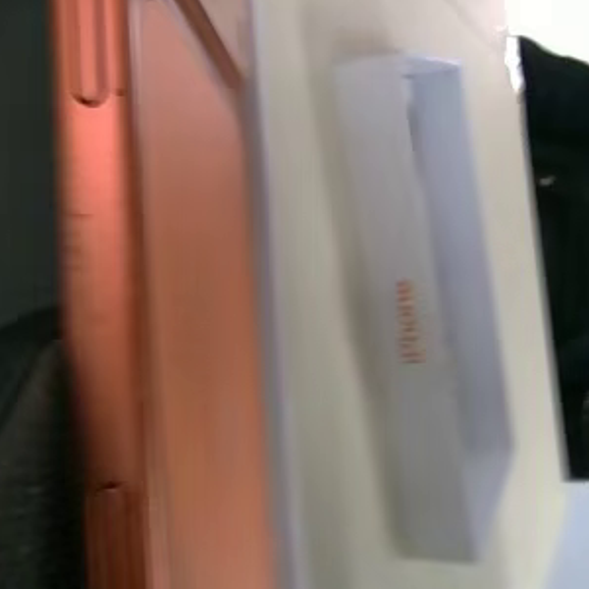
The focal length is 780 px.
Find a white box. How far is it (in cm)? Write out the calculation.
Location: (434, 354)
Edges: (394, 54), (459, 561)
Size in pixels = √((459 - 394)² + (561 - 54)²) = 511 px
Physical size ≈ 19.1 cm
Distance = focal length × physical size / size in pixels = 780 × 19.1 / 511 = 29.2 cm
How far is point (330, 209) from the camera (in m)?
0.27
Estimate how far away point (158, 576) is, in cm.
7.6
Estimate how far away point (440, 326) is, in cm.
28.4
